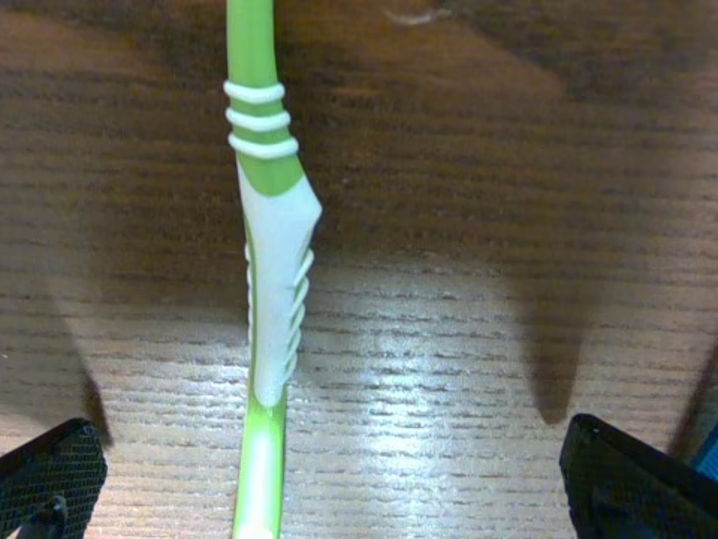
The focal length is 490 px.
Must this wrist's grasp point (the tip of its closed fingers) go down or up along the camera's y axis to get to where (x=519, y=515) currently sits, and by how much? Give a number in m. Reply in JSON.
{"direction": "down", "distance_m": 0.024}

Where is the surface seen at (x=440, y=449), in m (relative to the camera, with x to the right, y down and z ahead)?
(0.017, 0.039, 0.106)

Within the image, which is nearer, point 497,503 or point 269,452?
point 269,452

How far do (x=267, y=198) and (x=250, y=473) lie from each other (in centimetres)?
5.8

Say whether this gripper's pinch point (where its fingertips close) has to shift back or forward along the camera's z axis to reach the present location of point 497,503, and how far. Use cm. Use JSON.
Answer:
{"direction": "forward", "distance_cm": 2.0}

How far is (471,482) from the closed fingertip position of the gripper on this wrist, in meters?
0.04

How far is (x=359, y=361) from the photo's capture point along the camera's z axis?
9.4 cm

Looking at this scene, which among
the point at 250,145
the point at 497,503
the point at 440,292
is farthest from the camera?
the point at 497,503

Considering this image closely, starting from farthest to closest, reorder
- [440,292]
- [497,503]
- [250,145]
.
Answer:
[497,503]
[440,292]
[250,145]

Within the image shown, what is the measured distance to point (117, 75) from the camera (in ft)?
0.22

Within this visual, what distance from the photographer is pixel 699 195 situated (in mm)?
86

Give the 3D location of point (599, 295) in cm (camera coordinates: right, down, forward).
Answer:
(4.4, 0.5, 9.3)

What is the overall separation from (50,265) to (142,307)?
0.055 feet

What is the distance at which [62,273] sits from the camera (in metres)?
0.08

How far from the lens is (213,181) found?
0.08 metres

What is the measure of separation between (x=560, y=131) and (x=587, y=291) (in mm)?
31

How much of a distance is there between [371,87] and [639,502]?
0.07 meters

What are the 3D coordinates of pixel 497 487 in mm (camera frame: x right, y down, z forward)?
(31, 49, 112)

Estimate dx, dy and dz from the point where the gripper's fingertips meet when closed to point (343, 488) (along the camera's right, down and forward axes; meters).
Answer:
(0.005, 0.015, 0.013)

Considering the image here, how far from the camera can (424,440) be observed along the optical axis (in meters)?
0.10

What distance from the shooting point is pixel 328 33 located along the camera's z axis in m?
0.07

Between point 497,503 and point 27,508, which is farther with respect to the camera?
point 497,503

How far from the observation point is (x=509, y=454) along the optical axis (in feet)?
0.35

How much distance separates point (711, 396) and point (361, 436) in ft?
0.24

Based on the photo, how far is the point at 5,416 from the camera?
91 millimetres

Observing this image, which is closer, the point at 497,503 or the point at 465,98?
the point at 465,98
